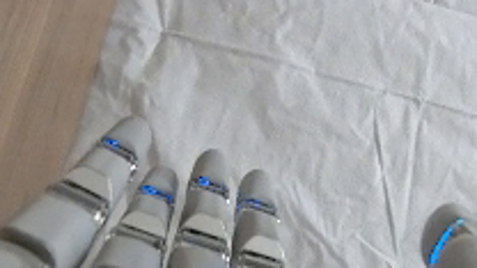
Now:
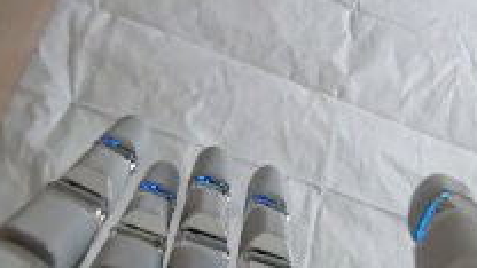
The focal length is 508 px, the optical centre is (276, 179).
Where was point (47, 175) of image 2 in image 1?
[146, 107]
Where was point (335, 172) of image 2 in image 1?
[435, 84]
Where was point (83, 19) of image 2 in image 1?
out of view
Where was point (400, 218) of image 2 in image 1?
out of view
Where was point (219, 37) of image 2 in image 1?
out of view
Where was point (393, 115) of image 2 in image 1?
out of view
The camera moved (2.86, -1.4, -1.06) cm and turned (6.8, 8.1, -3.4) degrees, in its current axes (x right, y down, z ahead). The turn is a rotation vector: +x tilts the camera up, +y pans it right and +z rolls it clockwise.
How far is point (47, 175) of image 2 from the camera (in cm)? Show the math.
Same point in image 1: (146, 107)
Lens distortion: small, but non-square pixels can throw off triangulation
Depth ~ 51.0 cm
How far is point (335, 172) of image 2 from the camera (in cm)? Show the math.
Same point in image 1: (435, 84)
Lens distortion: small, but non-square pixels can throw off triangulation
Depth ~ 62.2 cm
